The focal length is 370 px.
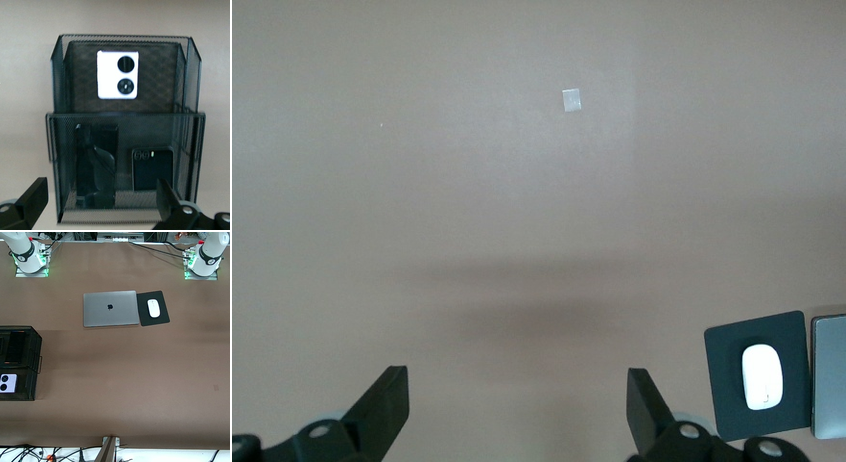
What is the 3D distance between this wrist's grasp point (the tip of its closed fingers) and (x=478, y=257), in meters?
0.41

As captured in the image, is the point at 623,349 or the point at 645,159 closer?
the point at 645,159

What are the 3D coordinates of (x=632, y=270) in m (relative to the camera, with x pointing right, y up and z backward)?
(0.140, -0.053, -0.574)

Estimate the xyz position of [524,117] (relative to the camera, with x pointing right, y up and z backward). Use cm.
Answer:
(-2.6, 17.1, -53.9)

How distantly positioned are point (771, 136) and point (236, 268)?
0.83m

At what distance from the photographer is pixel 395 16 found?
0.52 m

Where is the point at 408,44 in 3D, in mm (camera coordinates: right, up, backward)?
(-188, 270, -522)

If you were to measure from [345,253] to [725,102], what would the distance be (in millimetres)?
610

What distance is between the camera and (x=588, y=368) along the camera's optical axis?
0.60 m

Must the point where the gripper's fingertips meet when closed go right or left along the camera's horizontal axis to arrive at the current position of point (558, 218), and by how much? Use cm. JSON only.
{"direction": "right", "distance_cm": 3.5}

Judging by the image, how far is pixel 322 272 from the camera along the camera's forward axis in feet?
1.87

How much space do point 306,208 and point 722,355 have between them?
0.69 m

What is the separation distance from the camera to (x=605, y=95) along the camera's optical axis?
0.54 m

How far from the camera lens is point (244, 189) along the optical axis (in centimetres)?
54.9

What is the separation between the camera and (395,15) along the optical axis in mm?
516

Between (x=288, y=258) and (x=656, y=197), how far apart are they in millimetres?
568

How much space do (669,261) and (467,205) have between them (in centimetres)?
31.9

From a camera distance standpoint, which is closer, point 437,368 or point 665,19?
point 665,19

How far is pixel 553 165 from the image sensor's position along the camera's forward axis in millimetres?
549

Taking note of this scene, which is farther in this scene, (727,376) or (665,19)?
(727,376)

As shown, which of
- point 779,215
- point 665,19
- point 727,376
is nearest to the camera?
point 665,19

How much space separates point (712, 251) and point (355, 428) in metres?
0.56

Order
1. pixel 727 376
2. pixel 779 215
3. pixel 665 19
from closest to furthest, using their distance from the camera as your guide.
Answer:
pixel 665 19, pixel 779 215, pixel 727 376

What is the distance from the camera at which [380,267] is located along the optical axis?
0.57m

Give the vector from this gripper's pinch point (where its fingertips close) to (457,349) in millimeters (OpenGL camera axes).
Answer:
(-123, -120, -426)

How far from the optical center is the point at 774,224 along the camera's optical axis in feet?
1.85

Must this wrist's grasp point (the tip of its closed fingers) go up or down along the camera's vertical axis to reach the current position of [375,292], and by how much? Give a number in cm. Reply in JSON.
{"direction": "down", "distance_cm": 2.7}
